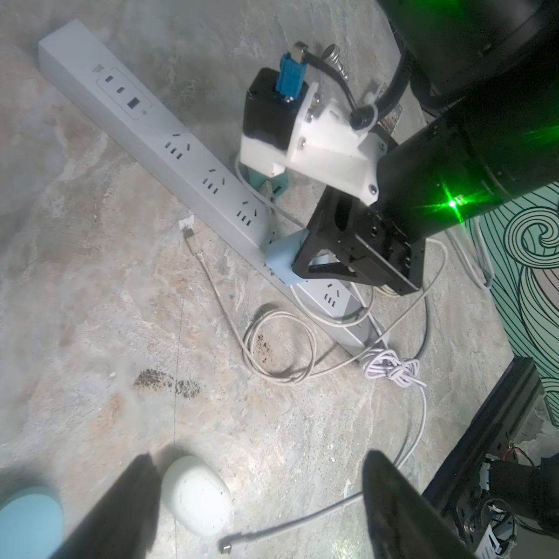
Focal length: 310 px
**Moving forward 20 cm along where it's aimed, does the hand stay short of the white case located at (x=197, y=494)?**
no

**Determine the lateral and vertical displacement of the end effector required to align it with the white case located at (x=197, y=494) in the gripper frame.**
left by 4.7 cm, then down by 15.8 cm

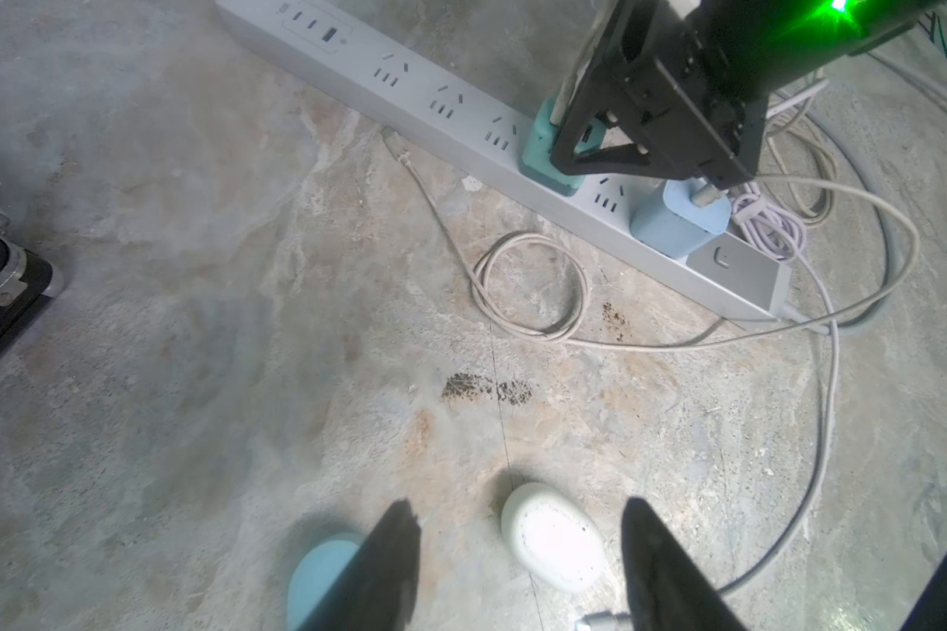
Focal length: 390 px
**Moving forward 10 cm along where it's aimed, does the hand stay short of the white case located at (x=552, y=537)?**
no

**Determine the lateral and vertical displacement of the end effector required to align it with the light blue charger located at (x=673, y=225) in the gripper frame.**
right by 9.6 cm, then up by 1.3 cm

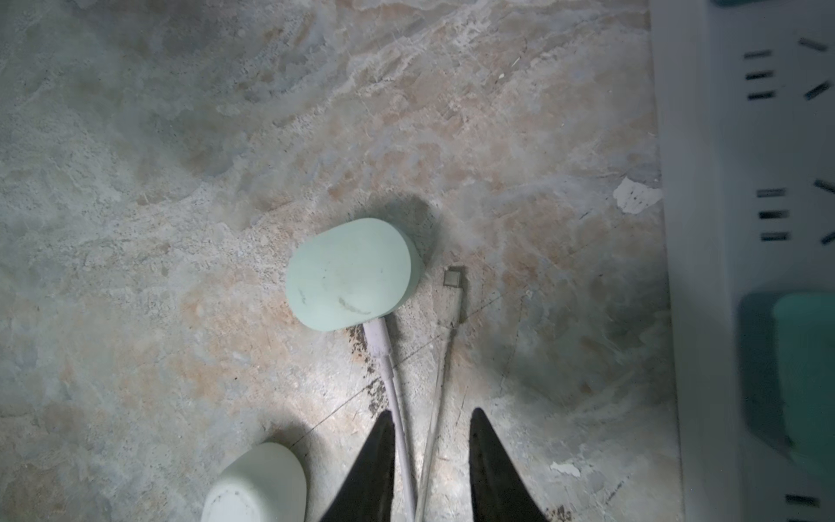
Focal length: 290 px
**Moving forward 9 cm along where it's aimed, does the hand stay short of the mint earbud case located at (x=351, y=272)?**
no

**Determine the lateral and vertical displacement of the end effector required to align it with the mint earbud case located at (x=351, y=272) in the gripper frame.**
left by 3.1 cm, then up by 2.9 cm

